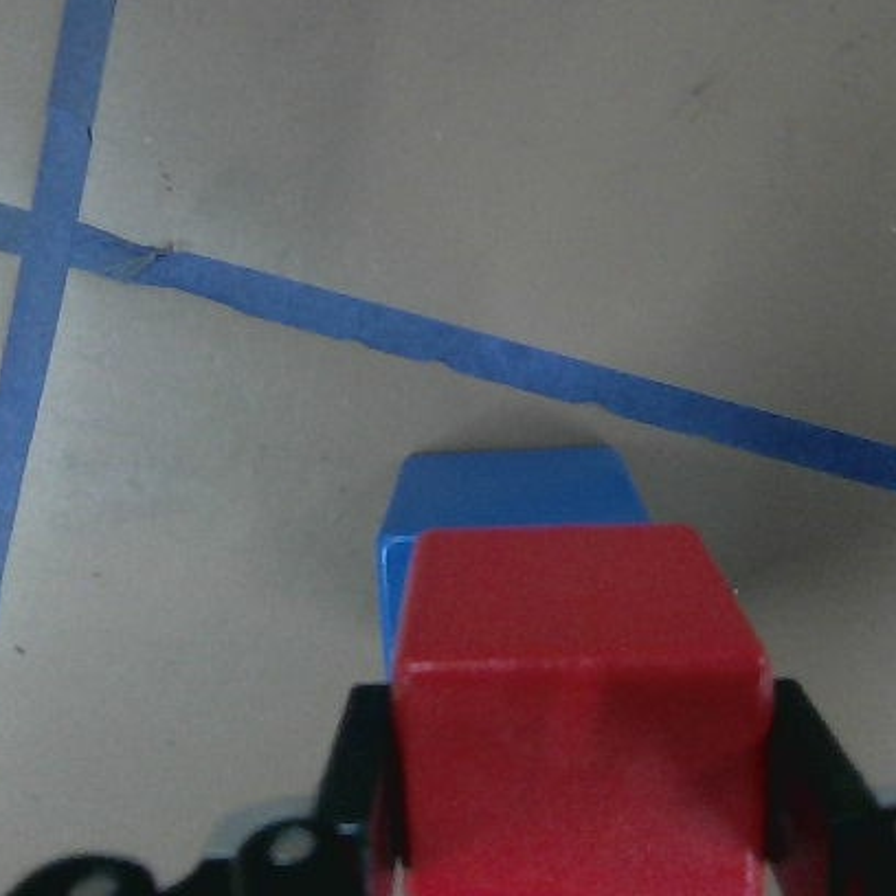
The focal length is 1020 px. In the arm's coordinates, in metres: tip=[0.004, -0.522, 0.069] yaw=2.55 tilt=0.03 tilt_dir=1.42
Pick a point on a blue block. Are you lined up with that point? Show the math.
Blue block: pixel (499, 488)
Going straight down, the gripper lands at: (571, 736)
Gap right in the image ≈ -0.011 m
Gap up in the image ≈ 0.029 m
Image right, in the arm's axes = (cos(yaw), sin(yaw)) = (cos(2.55), sin(2.55)) = (-0.830, 0.558)
Image up, in the arm's axes = (-sin(yaw), cos(yaw)) = (-0.558, -0.830)
Move = gap right · image right + gap up · image up = -0.011 · (-0.830, 0.558) + 0.029 · (-0.558, -0.830) = (-0.007, -0.030) m
Goal = tip + move = (0.004, -0.522) + (-0.007, -0.030) = (-0.003, -0.552) m
Distance to move = √((-0.007)² + (-0.030)²) = 0.031 m
Lined up (within 0.02 m)? 0.031 ≥ 0.02, so no
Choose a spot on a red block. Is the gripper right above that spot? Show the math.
Red block: pixel (583, 670)
Going straight down, the gripper lands at: (571, 736)
Gap right in the image ≈ 0.000 m
Gap up in the image ≈ 0.022 m
Image right, in the arm's axes = (cos(yaw), sin(yaw)) = (cos(2.55), sin(2.55)) = (-0.830, 0.558)
Image up, in the arm's axes = (-sin(yaw), cos(yaw)) = (-0.558, -0.830)
Move = gap right · image right + gap up · image up = 0.000 · (-0.830, 0.558) + 0.022 · (-0.558, -0.830) = (-0.012, -0.018) m
Goal = tip + move = (0.004, -0.522) + (-0.012, -0.018) = (-0.008, -0.540) m
Distance to move = √((-0.012)² + (-0.018)²) = 0.022 m
Lined up (within 0.02 m)? 0.022 ≥ 0.02, so no
